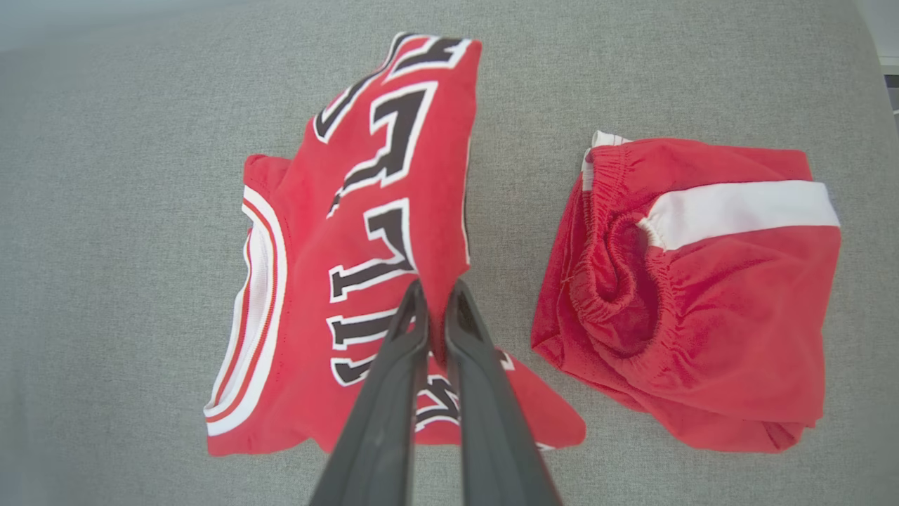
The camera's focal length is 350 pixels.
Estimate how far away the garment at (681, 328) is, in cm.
19.4
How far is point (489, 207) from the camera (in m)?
0.228
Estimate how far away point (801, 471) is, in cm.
19.7
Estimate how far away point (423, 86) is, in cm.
9.2
